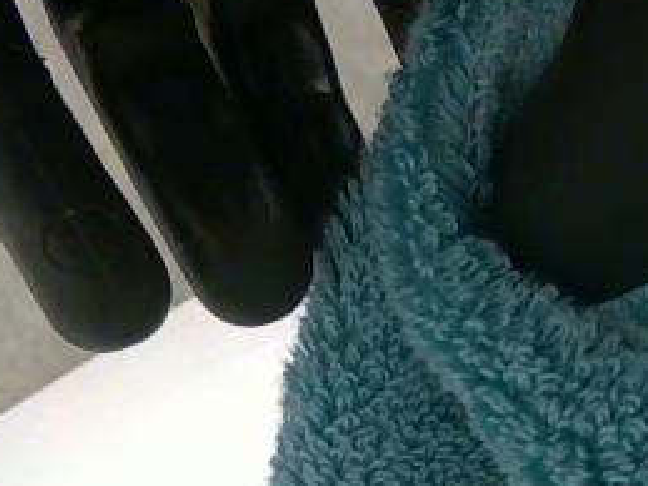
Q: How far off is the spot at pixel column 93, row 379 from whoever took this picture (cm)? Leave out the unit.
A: 60.7
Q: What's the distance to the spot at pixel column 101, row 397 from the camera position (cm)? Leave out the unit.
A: 57.7
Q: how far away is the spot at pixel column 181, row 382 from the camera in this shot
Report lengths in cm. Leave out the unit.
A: 54.1
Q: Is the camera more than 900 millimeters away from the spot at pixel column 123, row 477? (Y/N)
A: N
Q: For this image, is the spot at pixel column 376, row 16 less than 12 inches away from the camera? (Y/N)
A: N
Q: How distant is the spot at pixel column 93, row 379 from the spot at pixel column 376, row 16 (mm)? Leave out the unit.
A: 296
